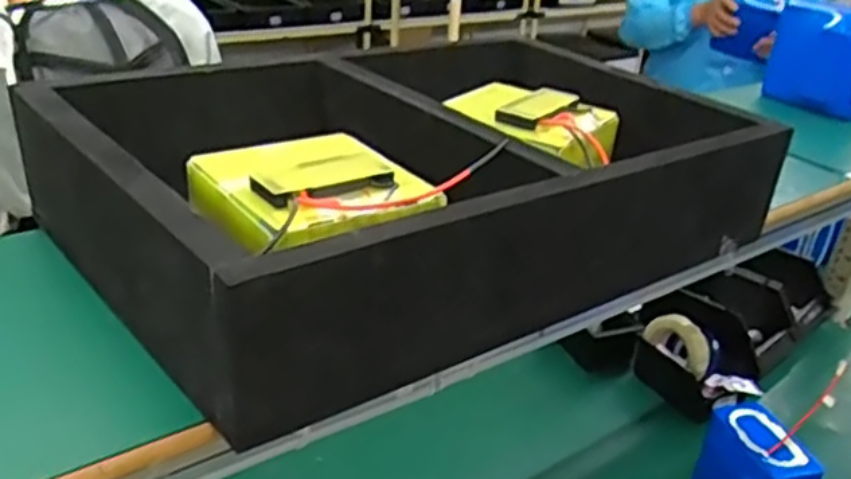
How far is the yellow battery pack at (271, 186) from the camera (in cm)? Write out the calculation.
Endpoints: (193, 210), (417, 176)
True size ≈ 16.7 cm
Apparent size = √((417 − 193)² + (210 − 176)²) = 227 px
Focal length ≈ 810 px
Depth = focal length × true size / apparent size = 810 × 16.7 / 227 = 59.6 cm
